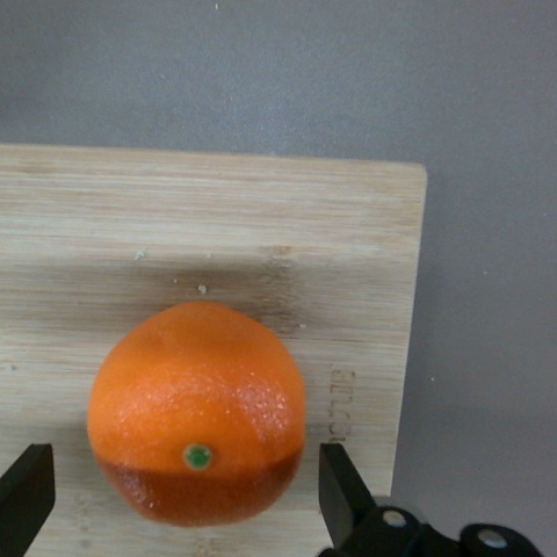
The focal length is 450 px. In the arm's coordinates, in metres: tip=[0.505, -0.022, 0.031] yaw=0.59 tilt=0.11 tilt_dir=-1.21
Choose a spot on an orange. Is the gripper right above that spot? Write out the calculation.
Orange: pixel (197, 397)
Where the gripper would land: (187, 453)
Gap right in the picture ≈ 0.007 m
Gap up in the picture ≈ 0.037 m
Picture right, in the arm's axes = (cos(yaw), sin(yaw)) = (cos(0.59), sin(0.59)) = (0.831, 0.556)
Picture up, in the arm's axes = (-sin(yaw), cos(yaw)) = (-0.556, 0.831)
Move = gap right × picture right + gap up × picture up = 0.007 × (0.831, 0.556) + 0.037 × (-0.556, 0.831) = (-0.015, 0.035) m
Goal = tip + move = (0.505, -0.022) + (-0.015, 0.035) = (0.490, 0.013) m
Distance to move = √((-0.015)² + 0.035²) = 0.038 m
Lined up (within 0.02 m)? 0.038 ≥ 0.02, so no
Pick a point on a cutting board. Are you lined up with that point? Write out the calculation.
Cutting board: pixel (1, 263)
Where the gripper would land: (187, 453)
Gap right in the picture ≈ -0.075 m
Gap up in the picture ≈ 0.068 m
Picture right, in the arm's axes = (cos(yaw), sin(yaw)) = (cos(0.59), sin(0.59)) = (0.831, 0.556)
Picture up, in the arm's axes = (-sin(yaw), cos(yaw)) = (-0.556, 0.831)
Move = gap right × picture right + gap up × picture up = -0.075 × (0.831, 0.556) + 0.068 × (-0.556, 0.831) = (-0.100, 0.015) m
Goal = tip + move = (0.505, -0.022) + (-0.100, 0.015) = (0.405, -0.007) m
Distance to move = √((-0.100)² + 0.015²) = 0.101 m
Lined up (within 0.02 m)? 0.101 ≥ 0.02, so no
